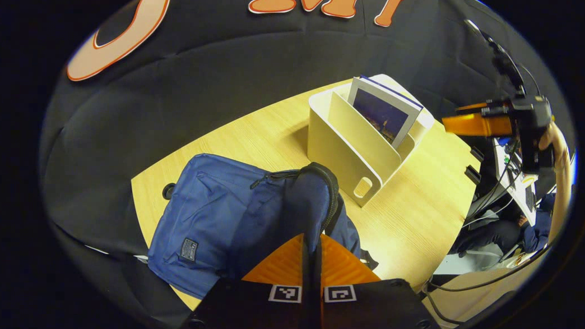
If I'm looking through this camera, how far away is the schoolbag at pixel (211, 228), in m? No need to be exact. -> It's about 0.28m away.
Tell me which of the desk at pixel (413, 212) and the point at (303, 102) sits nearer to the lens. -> It looks like the desk at pixel (413, 212) is nearer.
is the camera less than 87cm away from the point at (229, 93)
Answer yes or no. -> yes
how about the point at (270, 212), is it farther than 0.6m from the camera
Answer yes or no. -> no
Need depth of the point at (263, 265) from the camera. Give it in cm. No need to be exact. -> About 9cm from the camera.
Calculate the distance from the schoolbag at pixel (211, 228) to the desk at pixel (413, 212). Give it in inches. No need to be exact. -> approx 19in
